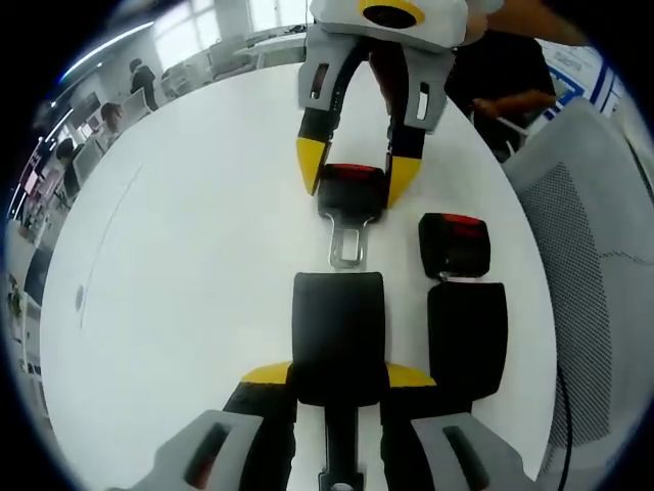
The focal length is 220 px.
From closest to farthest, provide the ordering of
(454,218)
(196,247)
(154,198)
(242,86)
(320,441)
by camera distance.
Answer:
1. (320,441)
2. (454,218)
3. (196,247)
4. (154,198)
5. (242,86)

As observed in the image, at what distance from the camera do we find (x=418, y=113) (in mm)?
117

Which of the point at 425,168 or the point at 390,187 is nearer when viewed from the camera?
the point at 390,187

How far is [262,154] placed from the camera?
0.205 m

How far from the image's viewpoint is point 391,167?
141 mm

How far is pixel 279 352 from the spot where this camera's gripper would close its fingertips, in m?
0.041

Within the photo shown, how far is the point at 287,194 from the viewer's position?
0.178 metres

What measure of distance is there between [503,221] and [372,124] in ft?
0.616

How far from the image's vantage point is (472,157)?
0.208 meters

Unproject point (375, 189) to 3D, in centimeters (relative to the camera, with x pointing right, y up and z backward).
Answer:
(2.9, 5.1, -15.1)

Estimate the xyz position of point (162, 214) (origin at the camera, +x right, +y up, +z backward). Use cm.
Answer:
(-18.9, 5.0, -17.8)

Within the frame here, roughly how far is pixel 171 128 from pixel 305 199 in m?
0.390

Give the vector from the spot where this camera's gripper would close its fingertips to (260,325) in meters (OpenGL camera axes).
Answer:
(-0.054, 0.014, -0.018)

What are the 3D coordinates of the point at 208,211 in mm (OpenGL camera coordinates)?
(-119, 45, -174)

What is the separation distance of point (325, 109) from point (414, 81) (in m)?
0.065

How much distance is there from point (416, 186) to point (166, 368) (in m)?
0.266

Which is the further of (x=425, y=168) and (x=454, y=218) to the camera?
(x=425, y=168)

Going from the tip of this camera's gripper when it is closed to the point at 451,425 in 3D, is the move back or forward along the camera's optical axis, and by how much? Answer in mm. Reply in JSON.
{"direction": "back", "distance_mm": 68}

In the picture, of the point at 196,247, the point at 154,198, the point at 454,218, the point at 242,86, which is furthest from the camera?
the point at 242,86

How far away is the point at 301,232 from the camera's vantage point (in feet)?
0.532

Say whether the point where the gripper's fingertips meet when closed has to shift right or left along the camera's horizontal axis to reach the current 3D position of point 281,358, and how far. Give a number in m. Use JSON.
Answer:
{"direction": "left", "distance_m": 0.038}

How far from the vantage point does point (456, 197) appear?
0.584ft

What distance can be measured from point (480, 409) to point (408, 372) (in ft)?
0.304

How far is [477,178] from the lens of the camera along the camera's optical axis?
19.2 centimetres

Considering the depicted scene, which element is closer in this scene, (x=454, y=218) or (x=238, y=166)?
(x=454, y=218)

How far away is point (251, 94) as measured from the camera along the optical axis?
0.978 ft

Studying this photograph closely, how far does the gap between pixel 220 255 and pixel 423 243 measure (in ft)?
0.503
